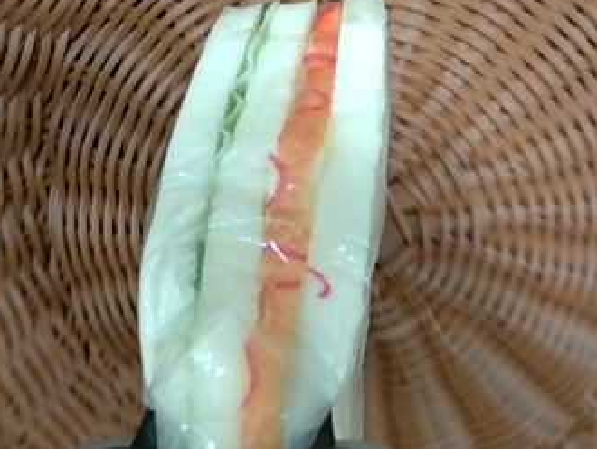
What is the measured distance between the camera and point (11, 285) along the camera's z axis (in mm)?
241

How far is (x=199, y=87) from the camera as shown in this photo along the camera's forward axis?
17.9 cm

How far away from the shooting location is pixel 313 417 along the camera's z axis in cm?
13.8

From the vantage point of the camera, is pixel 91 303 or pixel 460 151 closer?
pixel 460 151

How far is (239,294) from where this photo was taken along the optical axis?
14.9 cm

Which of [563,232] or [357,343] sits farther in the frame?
[563,232]

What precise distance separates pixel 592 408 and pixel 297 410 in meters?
0.149

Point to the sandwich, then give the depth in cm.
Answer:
(268,303), 14.8 cm

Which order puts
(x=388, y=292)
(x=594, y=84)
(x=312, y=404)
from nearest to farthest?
(x=312, y=404)
(x=594, y=84)
(x=388, y=292)

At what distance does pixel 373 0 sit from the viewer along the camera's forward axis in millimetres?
190

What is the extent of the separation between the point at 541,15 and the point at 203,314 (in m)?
0.144

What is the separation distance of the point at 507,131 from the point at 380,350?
87 millimetres

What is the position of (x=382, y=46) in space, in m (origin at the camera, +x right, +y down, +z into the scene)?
(0.022, -0.047, 0.181)

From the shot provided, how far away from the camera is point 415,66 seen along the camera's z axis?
0.222 m

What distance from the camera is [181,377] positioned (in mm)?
141

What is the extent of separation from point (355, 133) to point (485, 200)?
0.081 metres

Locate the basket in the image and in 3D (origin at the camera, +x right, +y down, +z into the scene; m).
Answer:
(587, 104), at (0.091, -0.038, 0.219)

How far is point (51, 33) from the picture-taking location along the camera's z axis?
8.78 inches

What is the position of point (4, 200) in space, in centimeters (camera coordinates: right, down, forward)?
(-9.9, -0.8, 23.6)
